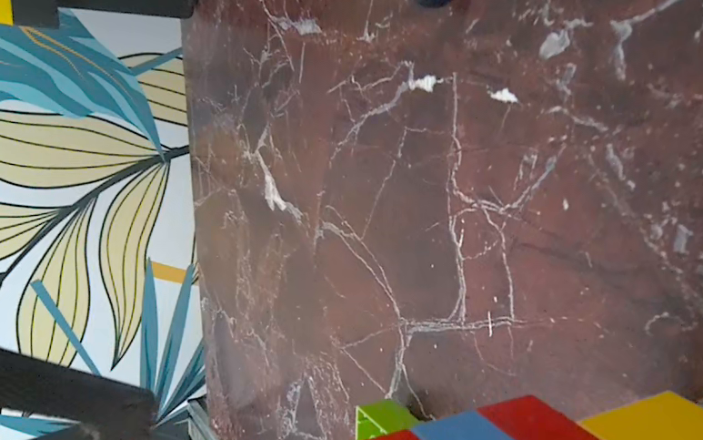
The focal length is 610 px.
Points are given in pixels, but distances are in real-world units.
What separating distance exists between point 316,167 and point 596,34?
0.703 feet

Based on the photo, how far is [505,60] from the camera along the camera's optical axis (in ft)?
0.732

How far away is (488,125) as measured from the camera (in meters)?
0.233

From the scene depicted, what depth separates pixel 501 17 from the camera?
22.5 cm

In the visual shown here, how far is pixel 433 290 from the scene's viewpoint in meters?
0.270

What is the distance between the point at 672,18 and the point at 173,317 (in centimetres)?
65.6

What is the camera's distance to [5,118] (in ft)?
2.133

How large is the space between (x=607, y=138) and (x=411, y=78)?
4.49 inches

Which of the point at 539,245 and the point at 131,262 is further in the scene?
the point at 131,262

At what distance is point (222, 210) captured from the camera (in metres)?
0.555

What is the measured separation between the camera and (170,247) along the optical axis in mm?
722

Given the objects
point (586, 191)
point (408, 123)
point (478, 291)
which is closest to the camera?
point (586, 191)

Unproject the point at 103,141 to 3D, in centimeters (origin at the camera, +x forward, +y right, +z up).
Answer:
(68.5, -24.2, 6.6)

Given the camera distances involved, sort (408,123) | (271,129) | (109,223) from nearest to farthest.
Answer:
(408,123)
(271,129)
(109,223)

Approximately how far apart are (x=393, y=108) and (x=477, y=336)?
109 millimetres

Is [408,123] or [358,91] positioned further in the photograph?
[358,91]

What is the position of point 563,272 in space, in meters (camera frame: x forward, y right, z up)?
(0.198, 0.072, -0.017)

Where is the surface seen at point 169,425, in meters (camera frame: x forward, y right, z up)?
(0.742, -0.211, -0.231)

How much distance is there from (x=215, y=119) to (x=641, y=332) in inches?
17.36

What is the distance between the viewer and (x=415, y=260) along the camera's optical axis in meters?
0.283

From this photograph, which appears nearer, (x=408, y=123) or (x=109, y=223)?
(x=408, y=123)

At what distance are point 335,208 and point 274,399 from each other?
7.36 inches

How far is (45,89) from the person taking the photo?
661 millimetres
